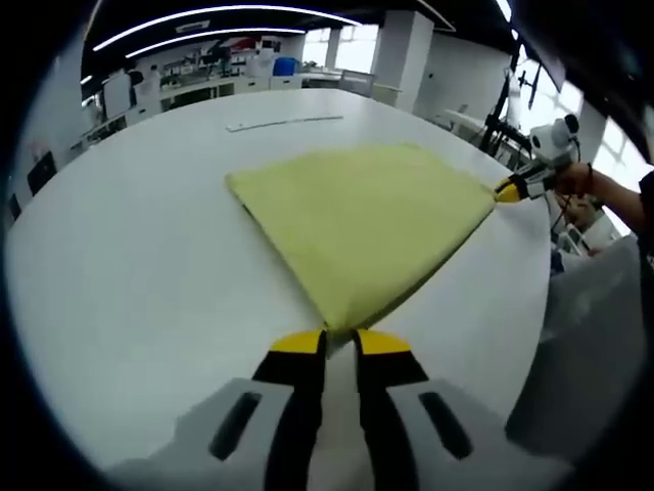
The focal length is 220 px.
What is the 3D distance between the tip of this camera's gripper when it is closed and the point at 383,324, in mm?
37

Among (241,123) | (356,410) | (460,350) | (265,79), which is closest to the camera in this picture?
(356,410)

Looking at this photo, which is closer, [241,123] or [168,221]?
[168,221]

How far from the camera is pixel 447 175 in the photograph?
0.329 metres

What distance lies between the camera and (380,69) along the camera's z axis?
10.693 ft

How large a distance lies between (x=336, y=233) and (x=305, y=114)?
0.457 metres

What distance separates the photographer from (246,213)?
20.0 cm

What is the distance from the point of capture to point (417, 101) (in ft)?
12.828

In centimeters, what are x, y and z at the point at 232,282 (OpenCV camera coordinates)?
(-7.8, 3.0, 14.5)

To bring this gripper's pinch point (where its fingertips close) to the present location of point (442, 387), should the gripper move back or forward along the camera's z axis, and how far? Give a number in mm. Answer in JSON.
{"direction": "back", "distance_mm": 65}

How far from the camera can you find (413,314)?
0.148 m

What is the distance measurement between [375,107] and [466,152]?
0.398 m

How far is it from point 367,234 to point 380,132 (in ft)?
1.234

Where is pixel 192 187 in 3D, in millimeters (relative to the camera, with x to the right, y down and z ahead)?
(-179, -67, 219)

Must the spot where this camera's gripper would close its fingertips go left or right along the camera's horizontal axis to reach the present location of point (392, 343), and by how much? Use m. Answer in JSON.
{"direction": "right", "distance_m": 0.030}

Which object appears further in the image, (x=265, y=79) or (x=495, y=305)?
(x=265, y=79)

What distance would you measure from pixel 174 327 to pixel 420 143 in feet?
1.812

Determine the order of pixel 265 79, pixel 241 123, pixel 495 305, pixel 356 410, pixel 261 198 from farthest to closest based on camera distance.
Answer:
pixel 265 79 > pixel 241 123 > pixel 261 198 > pixel 495 305 > pixel 356 410

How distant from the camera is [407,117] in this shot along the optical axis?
27.36 inches

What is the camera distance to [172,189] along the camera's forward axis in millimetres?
213

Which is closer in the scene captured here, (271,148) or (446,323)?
(446,323)

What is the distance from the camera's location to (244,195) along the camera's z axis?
0.705 feet

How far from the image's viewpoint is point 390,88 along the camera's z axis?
9.155 ft

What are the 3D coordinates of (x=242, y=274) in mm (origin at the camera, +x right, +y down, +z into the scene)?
(-72, 25, 152)

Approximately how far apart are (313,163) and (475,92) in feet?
15.780

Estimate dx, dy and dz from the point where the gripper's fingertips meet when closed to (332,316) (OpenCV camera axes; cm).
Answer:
(0.0, -0.3, 0.6)

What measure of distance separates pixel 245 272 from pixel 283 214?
69mm
